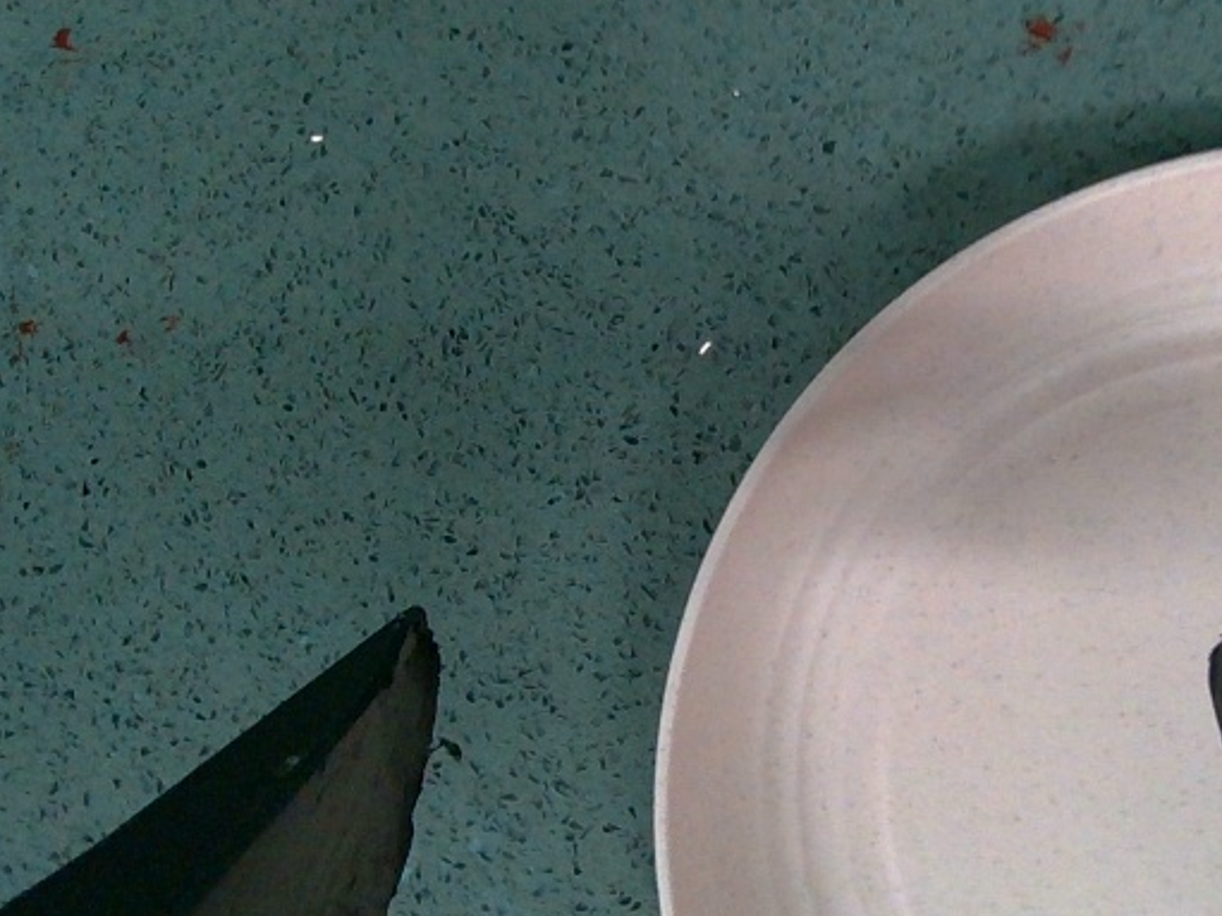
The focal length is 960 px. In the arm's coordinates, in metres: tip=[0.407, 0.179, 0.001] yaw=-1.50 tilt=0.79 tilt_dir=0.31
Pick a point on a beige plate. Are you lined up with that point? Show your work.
Beige plate: pixel (1201, 393)
Going straight down, the gripper lands at: (875, 661)
Error right in the image ≈ 0.063 m
Error up in the image ≈ 0.051 m
Image right, in the arm's axes = (cos(yaw), sin(yaw)) = (cos(-1.50), sin(-1.50)) = (0.071, -0.997)
Image up, in the arm's axes = (-sin(yaw), cos(yaw)) = (0.997, 0.071)
Move = error right * image right + error up * image up = 0.063 * (0.071, -0.997) + 0.051 * (0.997, 0.071) = (0.055, -0.059) m
New position = tip + move = (0.407, 0.179) + (0.055, -0.059) = (0.462, 0.120) m
Length of the move = sqrt(0.055^2 + (-0.059)^2) = 0.081 m
Lined up (within 0.02 m)? 0.081 >= 0.02, so no
